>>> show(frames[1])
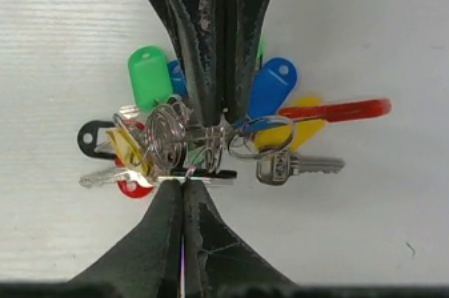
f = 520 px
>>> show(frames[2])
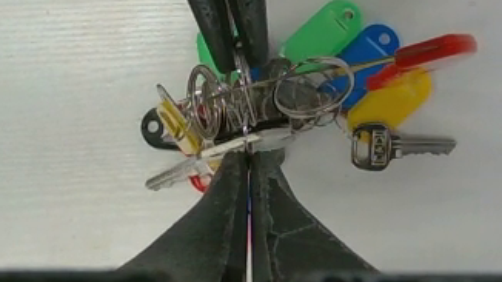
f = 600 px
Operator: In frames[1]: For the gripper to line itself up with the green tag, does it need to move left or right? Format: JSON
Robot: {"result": "left"}
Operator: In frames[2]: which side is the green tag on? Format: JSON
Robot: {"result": "right"}
